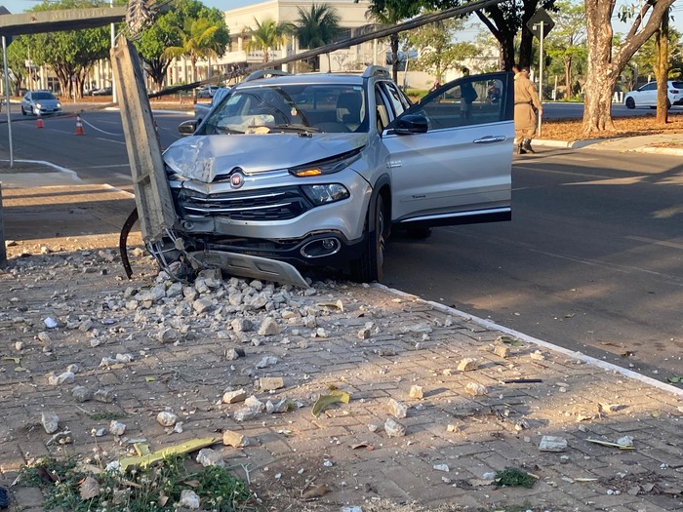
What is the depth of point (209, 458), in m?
4.535
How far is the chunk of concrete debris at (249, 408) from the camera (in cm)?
516.0
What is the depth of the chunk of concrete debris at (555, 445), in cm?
465.6
